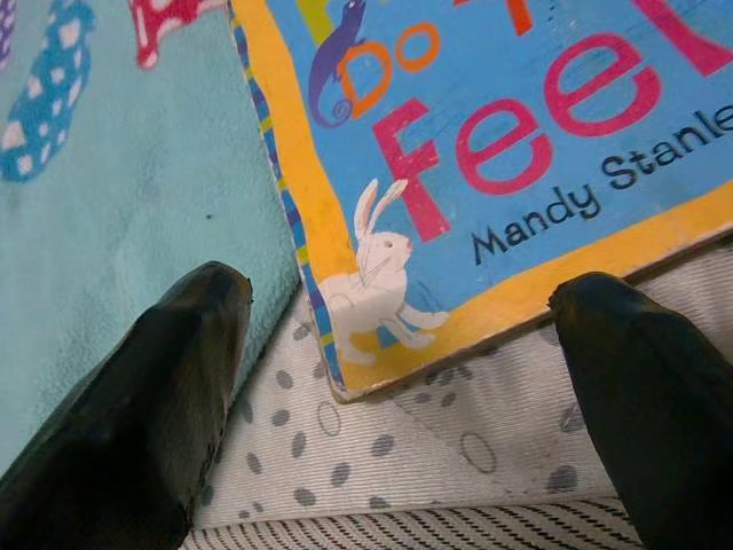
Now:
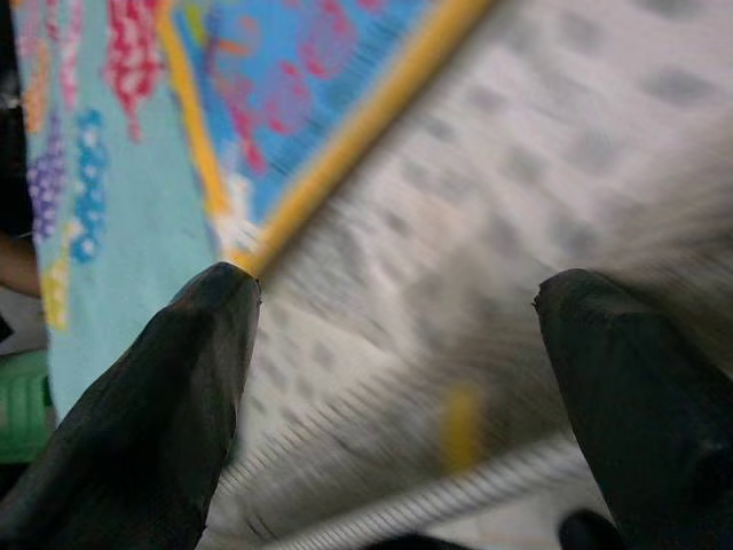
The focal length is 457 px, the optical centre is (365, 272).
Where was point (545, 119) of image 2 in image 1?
out of view
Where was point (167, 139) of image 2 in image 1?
[203, 86]
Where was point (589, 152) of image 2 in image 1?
out of view
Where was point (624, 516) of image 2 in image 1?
on the gripper
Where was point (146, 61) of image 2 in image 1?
out of view
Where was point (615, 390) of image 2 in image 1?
on the gripper
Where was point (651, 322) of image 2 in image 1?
on the gripper
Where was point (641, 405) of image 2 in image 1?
on the gripper
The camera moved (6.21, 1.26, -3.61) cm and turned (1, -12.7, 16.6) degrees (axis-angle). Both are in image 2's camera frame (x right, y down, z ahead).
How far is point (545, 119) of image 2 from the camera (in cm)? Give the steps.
In image 1: out of view, so can't triangulate
Depth: about 9.4 cm
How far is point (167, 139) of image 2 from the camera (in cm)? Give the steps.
In image 1: (203, 86)
Lens distortion: small
Without the rotation = (203, 86) rotated by (-1, 12.7, -16.6) degrees = (268, 142)
Disparity in x = 268 - 167 = 101 px
Pixels from centre = 268 - 365 = -97 px
Depth = (focal length * move right - pixels from centre * move ahead) / disparity = (457 * 6.21 - (-97) * (-3.61)) / 101 = (2837.97 - 350.17) / 101 = 2487.8 / 101 = 24.6 cm
